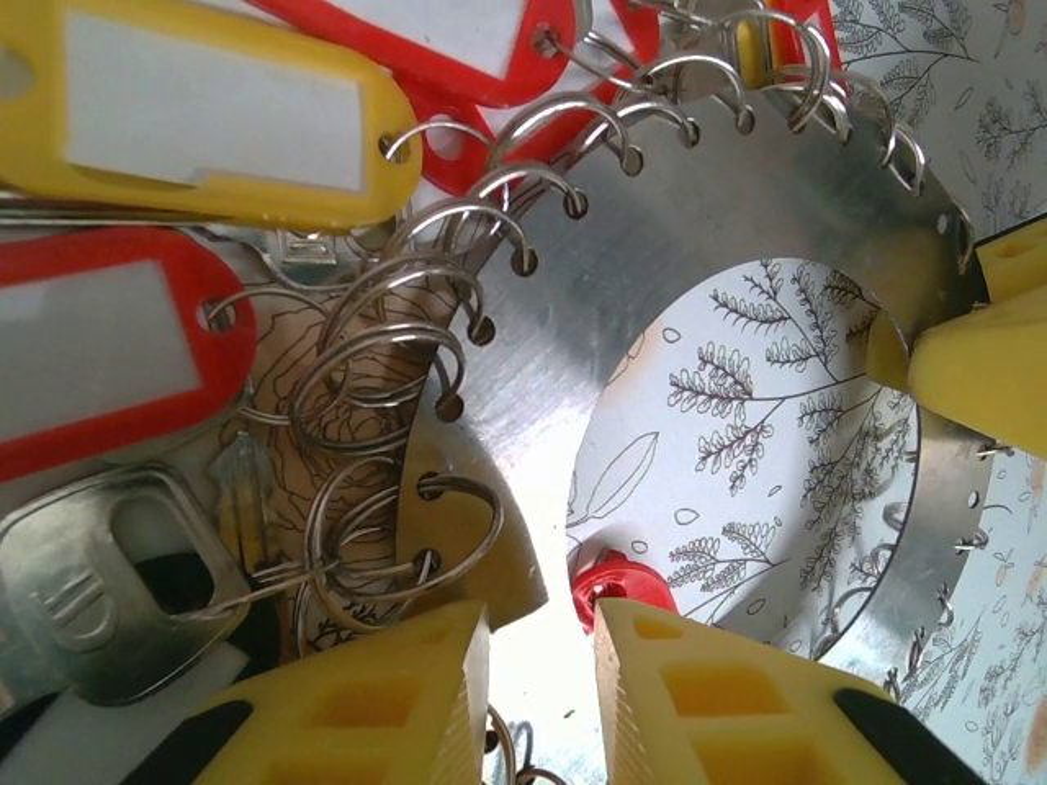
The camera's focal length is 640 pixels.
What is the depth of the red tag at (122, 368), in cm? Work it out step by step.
Real span ~ 2.3 cm
Endpoints: (104, 229), (133, 443)
Apparent span = sqrt((133 - 104)**2 + (443 - 229)**2) = 216 px
Distance from the camera = focal length * real span / apparent span = 640 * 2.3 / 216 = 6.8 cm
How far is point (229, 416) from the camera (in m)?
0.077
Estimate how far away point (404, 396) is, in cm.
8.9
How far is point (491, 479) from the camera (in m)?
0.096
